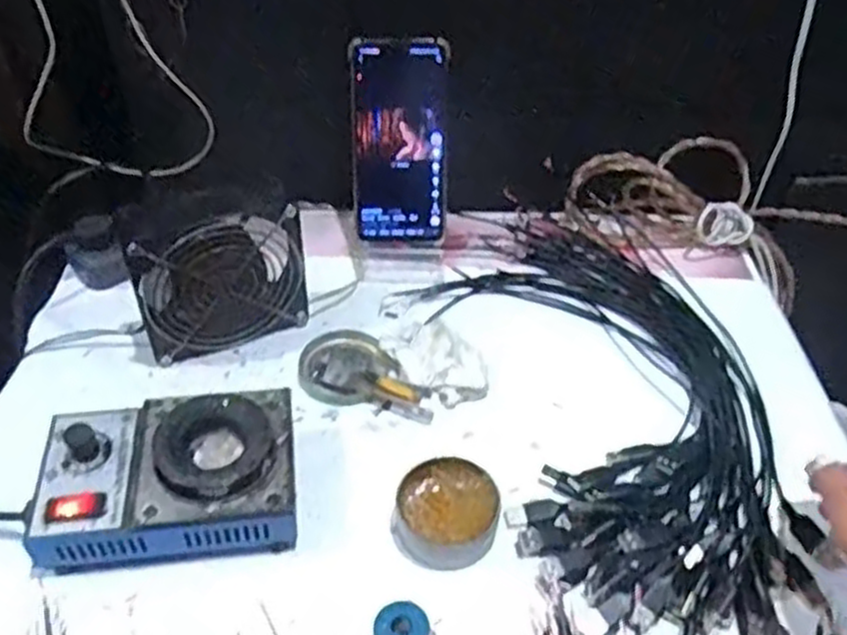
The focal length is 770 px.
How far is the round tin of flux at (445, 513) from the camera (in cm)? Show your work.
Edges: (445, 456), (445, 570)
Physical size parallel to the image plane ≈ 7.1 cm
Size in the image = 570 - 456 = 114 px
Depth = focal length · physical size / size in the image = 770 · 7.1 / 114 = 48.0 cm
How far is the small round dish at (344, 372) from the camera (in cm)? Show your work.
Edges: (297, 368), (402, 368)
Physical size parallel to the image plane ≈ 7.9 cm
Size in the image = 402 - 297 = 105 px
Depth = focal length · physical size / size in the image = 770 · 7.9 / 105 = 57.9 cm
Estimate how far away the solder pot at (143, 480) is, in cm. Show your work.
Edges: (22, 513), (295, 485)
Physical size parallel to the image plane ≈ 16.9 cm
Size in the image = √((295 - 22)² + (513 - 485)²) = 274 px
Depth = focal length · physical size / size in the image = 770 · 16.9 / 274 = 47.5 cm
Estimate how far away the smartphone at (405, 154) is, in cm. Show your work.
Edges: (398, 39), (398, 243)
Physical size parallel to the image plane ≈ 16.8 cm
Size in the image = 243 - 39 = 204 px
Depth = focal length · physical size / size in the image = 770 · 16.8 / 204 = 63.4 cm
